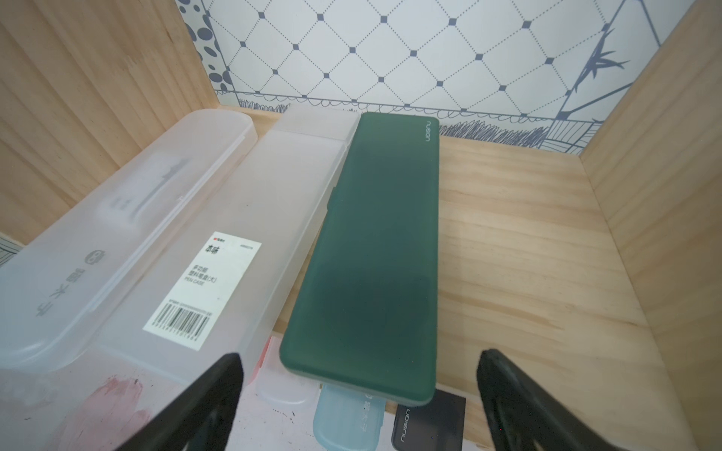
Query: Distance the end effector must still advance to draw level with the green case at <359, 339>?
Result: Roughly 0.7 in.
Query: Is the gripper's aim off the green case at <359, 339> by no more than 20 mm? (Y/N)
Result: Y
